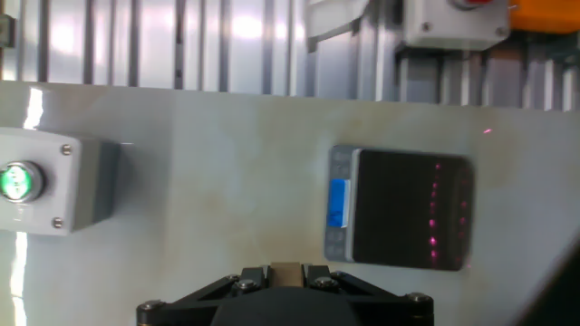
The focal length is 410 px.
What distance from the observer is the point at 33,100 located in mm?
346

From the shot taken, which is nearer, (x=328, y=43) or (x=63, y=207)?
(x=63, y=207)

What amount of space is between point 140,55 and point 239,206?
0.155 metres

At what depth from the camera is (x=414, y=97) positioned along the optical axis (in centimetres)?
36.0

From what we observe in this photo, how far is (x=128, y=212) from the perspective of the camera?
1.146 feet

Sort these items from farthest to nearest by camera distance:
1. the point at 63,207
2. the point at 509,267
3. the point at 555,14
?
1. the point at 509,267
2. the point at 555,14
3. the point at 63,207

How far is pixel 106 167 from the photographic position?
0.324 meters

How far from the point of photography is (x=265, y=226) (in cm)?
35.5

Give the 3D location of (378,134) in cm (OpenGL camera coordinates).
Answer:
(7.5, 2.2, -35.7)

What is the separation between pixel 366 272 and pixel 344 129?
0.414 feet

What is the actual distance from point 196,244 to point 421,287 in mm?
200

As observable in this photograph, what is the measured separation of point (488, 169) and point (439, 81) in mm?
89

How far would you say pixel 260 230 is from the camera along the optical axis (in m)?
0.354

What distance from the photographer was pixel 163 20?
1.157 feet

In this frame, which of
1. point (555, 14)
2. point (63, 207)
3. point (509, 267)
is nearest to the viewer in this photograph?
point (63, 207)

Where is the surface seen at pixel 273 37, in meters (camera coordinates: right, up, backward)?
(-0.017, 0.106, -0.356)

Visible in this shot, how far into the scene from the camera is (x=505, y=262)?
36.2 cm

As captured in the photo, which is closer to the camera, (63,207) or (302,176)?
(63,207)

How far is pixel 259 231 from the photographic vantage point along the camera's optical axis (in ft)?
1.163

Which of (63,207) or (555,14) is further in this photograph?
(555,14)

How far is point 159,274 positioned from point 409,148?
24.1cm

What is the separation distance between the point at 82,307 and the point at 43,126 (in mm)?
156

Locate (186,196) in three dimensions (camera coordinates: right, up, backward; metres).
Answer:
(-0.091, -0.032, -0.352)
